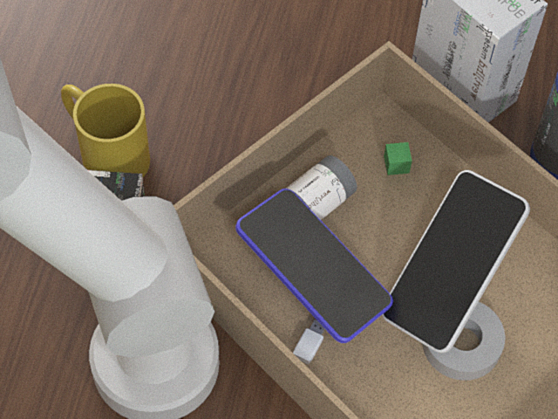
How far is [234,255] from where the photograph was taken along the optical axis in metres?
1.173

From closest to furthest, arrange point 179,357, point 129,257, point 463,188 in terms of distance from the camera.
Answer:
point 129,257 < point 179,357 < point 463,188

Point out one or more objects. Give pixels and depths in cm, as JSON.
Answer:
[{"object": "mug", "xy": [109, 121], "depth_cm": 121.9}]

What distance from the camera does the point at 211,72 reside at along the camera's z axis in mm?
1284

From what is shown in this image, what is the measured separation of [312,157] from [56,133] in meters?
0.255

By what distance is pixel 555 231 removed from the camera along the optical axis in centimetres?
118.3

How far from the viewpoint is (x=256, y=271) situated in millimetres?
1165

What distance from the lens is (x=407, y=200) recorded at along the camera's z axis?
1.208m

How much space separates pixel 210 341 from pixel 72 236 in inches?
11.73

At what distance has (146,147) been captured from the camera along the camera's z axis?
1.191 metres

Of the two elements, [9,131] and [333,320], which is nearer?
[9,131]

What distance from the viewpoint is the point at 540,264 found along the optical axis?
1176 mm

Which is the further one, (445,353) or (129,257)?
(445,353)

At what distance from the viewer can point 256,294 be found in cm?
115.3

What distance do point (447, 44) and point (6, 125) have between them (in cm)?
60.4

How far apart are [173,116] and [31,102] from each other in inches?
5.66

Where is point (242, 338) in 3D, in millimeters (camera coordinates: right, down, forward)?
(-32, 114, 1109)

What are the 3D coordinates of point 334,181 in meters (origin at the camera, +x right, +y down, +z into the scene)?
(0.052, -0.026, 1.168)
